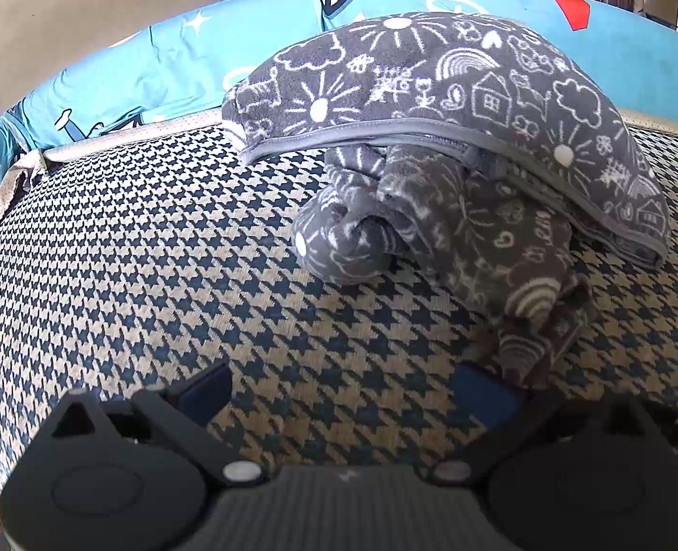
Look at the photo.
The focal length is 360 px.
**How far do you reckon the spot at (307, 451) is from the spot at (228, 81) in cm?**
47.6cm

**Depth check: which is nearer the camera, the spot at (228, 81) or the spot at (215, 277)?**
the spot at (215, 277)

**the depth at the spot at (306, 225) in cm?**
22.5cm

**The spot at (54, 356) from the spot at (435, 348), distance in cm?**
31.0cm

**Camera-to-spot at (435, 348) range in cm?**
20.1cm

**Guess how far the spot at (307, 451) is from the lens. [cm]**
17.0cm

